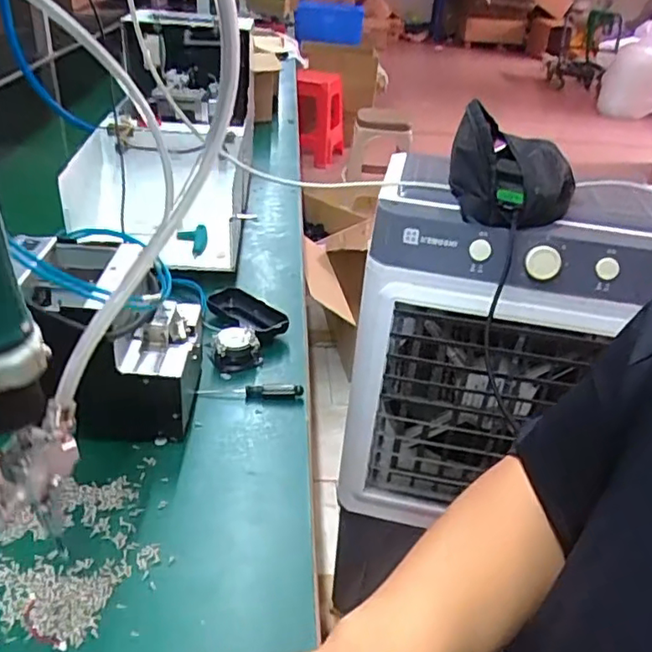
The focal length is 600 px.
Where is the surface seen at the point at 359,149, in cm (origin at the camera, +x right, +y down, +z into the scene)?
(15.9, -84.9, 286.6)

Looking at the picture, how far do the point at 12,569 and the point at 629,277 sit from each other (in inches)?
26.66

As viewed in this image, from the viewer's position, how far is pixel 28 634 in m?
0.407

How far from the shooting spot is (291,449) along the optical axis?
1.886 feet

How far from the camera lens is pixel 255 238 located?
3.132 ft

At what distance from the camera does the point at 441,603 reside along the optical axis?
353 mm

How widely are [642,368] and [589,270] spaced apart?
408mm

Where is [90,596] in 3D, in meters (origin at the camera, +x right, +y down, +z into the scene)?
(-0.170, 0.195, 0.431)

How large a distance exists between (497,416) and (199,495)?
49.0cm

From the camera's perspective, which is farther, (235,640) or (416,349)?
(416,349)

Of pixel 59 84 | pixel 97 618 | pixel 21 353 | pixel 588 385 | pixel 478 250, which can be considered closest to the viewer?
pixel 21 353

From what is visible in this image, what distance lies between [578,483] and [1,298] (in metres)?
0.324

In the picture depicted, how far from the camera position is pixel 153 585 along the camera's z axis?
44.3 centimetres

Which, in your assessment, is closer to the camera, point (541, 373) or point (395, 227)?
point (395, 227)

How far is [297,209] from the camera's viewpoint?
105.2cm

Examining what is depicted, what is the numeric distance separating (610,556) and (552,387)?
21.70 inches

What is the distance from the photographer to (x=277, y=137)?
148.8 cm

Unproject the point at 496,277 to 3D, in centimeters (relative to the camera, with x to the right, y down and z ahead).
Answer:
(20.5, -5.8, 71.7)

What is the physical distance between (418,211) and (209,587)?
502mm

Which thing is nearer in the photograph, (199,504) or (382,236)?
(199,504)

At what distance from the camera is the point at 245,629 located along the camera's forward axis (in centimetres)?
42.8

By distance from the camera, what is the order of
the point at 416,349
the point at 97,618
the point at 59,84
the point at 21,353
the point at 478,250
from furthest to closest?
the point at 59,84, the point at 416,349, the point at 478,250, the point at 97,618, the point at 21,353

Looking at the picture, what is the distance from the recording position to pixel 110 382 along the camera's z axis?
0.514m
